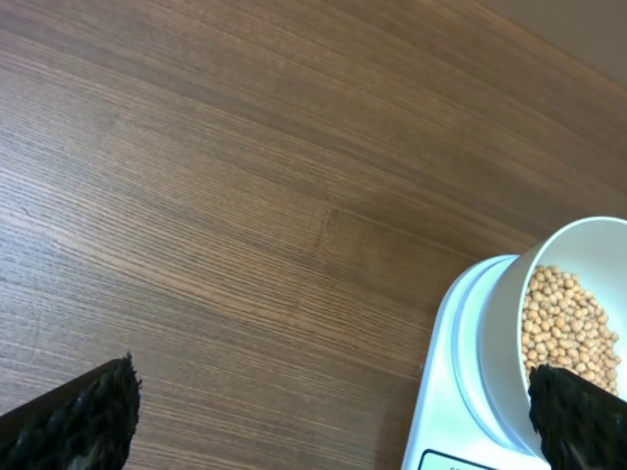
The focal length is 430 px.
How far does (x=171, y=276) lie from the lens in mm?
284

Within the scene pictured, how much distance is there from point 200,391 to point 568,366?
0.245m

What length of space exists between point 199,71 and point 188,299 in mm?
174

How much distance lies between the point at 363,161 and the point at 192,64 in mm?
151

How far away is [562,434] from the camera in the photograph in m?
0.085

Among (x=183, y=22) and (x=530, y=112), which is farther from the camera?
(x=530, y=112)

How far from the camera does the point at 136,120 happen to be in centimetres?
30.7

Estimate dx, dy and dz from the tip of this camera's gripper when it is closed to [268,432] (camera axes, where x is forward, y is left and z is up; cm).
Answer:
(17.8, 3.5, -9.3)

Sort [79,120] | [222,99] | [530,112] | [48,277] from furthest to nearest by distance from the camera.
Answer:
[530,112] → [222,99] → [79,120] → [48,277]

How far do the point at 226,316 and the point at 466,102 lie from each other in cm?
29.0

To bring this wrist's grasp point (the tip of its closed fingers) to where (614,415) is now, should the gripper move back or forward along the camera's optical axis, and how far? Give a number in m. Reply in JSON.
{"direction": "back", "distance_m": 0.025}

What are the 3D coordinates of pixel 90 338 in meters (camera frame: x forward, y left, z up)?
(0.263, 0.133, -0.062)

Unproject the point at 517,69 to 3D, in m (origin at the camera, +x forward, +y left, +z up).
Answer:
(0.421, -0.211, 0.171)

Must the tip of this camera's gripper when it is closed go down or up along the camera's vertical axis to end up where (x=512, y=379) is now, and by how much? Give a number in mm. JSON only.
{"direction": "down", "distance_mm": 44}

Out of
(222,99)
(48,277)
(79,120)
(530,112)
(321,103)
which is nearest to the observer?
(48,277)

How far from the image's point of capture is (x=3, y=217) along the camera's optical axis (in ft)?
0.885

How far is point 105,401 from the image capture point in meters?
0.085

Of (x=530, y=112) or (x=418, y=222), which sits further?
(x=530, y=112)

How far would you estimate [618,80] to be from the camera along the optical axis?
458 millimetres

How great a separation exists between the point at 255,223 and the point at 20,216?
143 mm

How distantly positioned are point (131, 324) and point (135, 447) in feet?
0.234

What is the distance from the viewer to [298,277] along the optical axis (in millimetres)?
305

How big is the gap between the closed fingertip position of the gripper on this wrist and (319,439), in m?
0.210

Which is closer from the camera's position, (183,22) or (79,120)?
(79,120)

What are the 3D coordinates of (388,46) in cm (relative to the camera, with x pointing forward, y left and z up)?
(38.4, -6.9, 17.3)

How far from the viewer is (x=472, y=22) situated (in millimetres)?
422

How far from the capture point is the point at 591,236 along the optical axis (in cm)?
27.2
